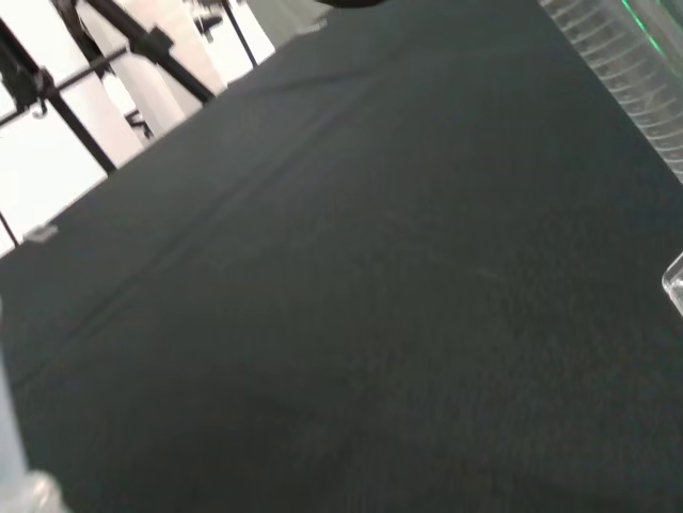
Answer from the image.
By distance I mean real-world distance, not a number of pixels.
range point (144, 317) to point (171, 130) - 38 cm
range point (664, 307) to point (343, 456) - 13 cm
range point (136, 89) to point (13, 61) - 268 cm
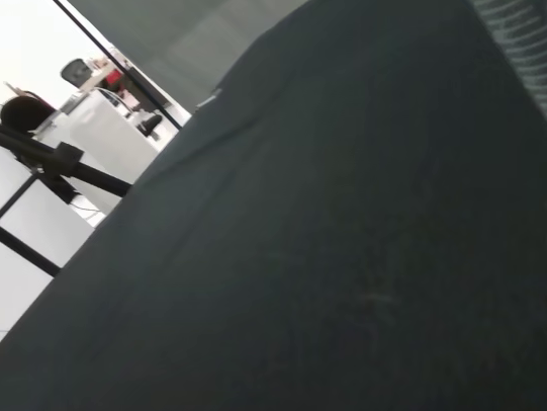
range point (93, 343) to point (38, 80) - 809 cm
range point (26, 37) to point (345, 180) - 819 cm
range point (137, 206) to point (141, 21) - 181 cm
